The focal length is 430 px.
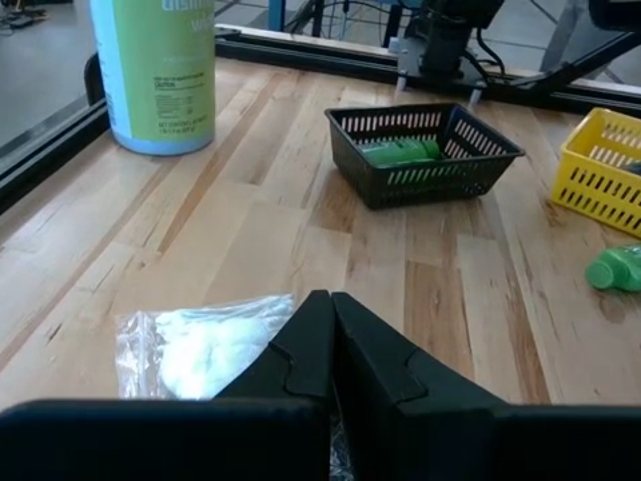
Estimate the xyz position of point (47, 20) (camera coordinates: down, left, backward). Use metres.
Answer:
(-1.992, 2.474, -3.743)

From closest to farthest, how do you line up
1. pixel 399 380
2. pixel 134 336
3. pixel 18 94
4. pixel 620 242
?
pixel 399 380 → pixel 134 336 → pixel 620 242 → pixel 18 94

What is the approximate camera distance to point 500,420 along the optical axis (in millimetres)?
36

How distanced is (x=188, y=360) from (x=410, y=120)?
13.48 inches

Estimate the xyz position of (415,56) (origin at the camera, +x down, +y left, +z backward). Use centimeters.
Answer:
(-28.6, -14.7, -68.5)

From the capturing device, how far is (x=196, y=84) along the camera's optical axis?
397 mm

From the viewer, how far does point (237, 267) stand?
31.5 centimetres

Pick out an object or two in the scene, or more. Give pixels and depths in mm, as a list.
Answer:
- white packet [202,354]: 232 mm

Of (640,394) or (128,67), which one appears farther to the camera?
(128,67)

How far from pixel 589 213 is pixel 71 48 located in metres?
3.904

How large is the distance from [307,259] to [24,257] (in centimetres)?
20.6

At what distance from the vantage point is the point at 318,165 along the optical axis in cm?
44.8

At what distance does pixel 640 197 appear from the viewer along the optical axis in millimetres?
391

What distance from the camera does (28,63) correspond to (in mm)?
2944

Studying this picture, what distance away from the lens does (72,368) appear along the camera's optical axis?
23.5 centimetres

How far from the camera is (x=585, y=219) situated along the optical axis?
427 mm

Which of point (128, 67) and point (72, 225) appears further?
point (128, 67)

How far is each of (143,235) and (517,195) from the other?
0.357 metres
